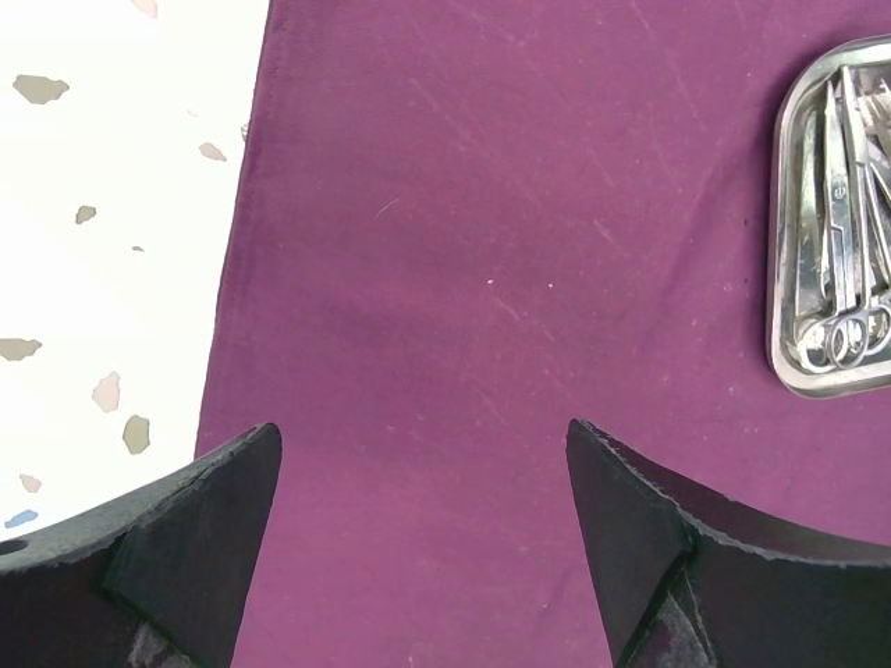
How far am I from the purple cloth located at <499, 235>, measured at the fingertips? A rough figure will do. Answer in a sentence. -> Distance from the claw tips to the purple cloth located at <499, 235> is estimated at 5 inches.
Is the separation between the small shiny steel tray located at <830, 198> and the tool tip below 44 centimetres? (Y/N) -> Y
